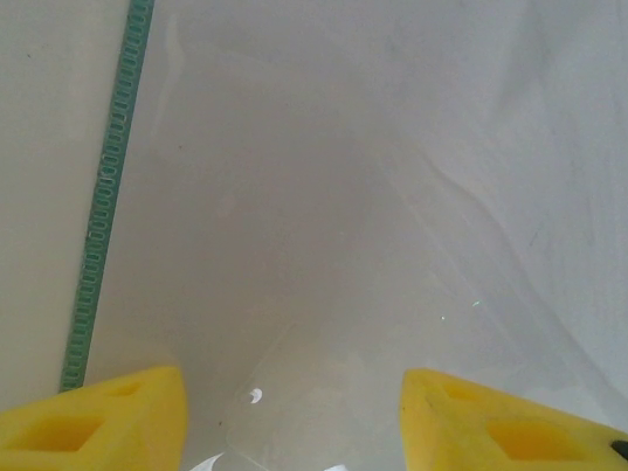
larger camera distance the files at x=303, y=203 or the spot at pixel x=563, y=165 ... the spot at pixel x=563, y=165
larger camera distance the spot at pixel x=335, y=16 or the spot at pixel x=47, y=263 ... the spot at pixel x=335, y=16
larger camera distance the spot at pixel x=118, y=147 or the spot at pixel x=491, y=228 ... the spot at pixel x=491, y=228
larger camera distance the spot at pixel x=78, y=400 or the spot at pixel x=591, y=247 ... the spot at pixel x=591, y=247
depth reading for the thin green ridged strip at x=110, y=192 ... 8 cm
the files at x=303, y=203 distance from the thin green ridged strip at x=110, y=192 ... 4 cm
